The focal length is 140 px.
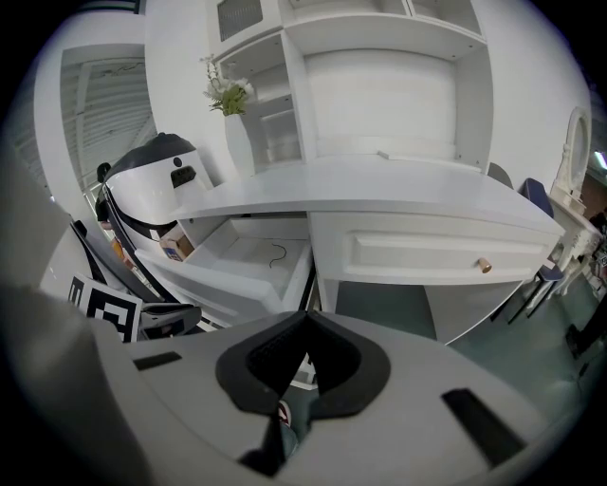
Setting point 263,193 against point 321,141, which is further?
point 321,141

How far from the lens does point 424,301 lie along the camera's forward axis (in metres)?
0.73

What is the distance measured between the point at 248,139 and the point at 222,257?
0.39m

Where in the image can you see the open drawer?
[249, 258]

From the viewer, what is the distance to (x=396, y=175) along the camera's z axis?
0.24 metres

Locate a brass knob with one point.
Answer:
(484,266)

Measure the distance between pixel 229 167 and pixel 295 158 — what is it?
513mm

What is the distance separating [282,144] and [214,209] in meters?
0.61

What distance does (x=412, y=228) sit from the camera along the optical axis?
0.16 m

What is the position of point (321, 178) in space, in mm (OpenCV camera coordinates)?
(25, -122, 260)

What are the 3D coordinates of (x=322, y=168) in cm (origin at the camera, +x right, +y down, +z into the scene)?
(3.9, -19.4, 34.8)

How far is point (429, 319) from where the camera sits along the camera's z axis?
637 mm

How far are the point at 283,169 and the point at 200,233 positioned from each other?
330 mm

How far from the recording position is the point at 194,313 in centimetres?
19.4

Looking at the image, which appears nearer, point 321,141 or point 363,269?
point 363,269

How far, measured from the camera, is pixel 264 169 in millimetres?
517

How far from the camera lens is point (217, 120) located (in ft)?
2.00

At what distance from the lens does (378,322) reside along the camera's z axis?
27.85 inches

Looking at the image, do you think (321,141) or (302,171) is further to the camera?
(321,141)
